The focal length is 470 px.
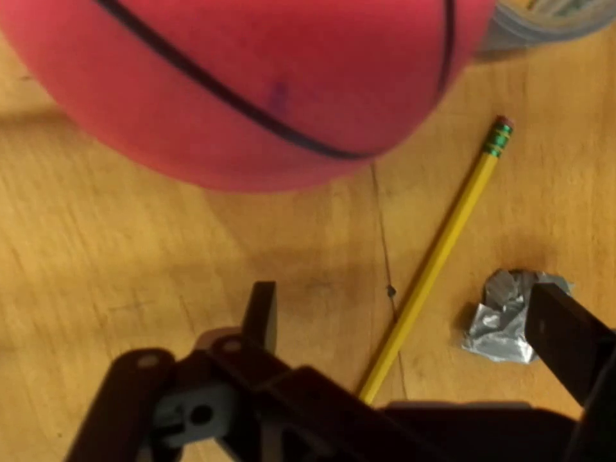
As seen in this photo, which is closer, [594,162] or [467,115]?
[467,115]

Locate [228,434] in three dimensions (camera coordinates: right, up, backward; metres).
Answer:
(-0.019, -0.050, -0.115)

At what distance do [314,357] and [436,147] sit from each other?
0.11 metres

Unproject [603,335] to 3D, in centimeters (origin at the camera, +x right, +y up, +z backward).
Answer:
(7.8, -2.8, -12.4)

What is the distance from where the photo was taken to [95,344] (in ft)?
0.63

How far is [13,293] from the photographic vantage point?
0.587 feet

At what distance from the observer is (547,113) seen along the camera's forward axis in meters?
0.22

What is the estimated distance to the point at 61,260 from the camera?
7.08 inches

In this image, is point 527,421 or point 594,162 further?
point 594,162

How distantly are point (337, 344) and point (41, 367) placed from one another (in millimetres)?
126

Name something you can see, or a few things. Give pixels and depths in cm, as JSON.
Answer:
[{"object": "yellow pencil", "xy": [433, 261], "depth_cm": 21.8}, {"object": "crumpled silver scrap", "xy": [500, 321], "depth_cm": 22.7}]

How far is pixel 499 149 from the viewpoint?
0.21 metres

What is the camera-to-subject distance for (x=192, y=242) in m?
0.19

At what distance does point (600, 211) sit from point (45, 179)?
0.844 ft

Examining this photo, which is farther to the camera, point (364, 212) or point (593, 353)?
point (364, 212)

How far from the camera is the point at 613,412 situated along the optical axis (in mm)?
85

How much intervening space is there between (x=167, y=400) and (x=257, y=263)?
0.10 metres

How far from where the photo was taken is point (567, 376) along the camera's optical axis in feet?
0.44
